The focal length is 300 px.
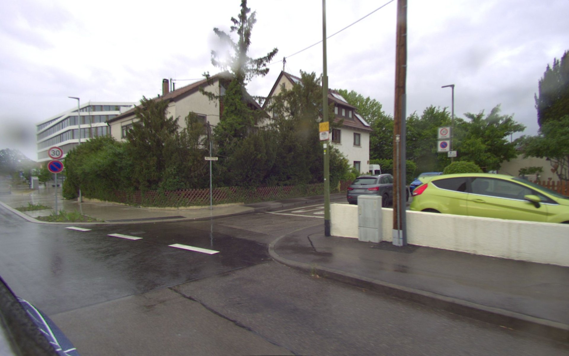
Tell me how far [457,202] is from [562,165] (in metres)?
13.6

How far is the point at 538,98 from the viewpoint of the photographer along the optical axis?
14.7 metres

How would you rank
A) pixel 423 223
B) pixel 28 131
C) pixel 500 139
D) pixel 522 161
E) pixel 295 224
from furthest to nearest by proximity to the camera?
1. pixel 522 161
2. pixel 500 139
3. pixel 28 131
4. pixel 295 224
5. pixel 423 223

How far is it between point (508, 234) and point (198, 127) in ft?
40.8

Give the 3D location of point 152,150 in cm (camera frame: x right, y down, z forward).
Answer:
(-688, -138, 1592)

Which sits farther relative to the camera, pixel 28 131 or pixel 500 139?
pixel 500 139

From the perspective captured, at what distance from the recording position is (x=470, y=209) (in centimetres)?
647

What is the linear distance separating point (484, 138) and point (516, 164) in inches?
113

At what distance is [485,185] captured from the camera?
6.54 m

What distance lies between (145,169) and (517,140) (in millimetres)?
18161

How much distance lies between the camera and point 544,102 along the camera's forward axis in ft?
47.2

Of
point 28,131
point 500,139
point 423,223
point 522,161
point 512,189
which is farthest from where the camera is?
point 522,161

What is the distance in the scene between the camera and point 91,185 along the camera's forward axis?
20.1 m

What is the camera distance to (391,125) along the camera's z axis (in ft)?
138

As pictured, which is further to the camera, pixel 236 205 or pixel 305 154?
pixel 305 154

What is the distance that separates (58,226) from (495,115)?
20.8 meters

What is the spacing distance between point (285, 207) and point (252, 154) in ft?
10.7

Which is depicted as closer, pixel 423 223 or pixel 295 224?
pixel 423 223

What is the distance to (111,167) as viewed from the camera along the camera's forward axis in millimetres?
15129

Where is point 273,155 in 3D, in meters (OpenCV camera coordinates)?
(-0.36, -1.09, 15.69)

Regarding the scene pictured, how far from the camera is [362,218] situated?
6310 millimetres

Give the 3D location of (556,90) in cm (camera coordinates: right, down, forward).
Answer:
(1296, -393, 1384)

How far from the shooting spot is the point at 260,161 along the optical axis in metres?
15.1
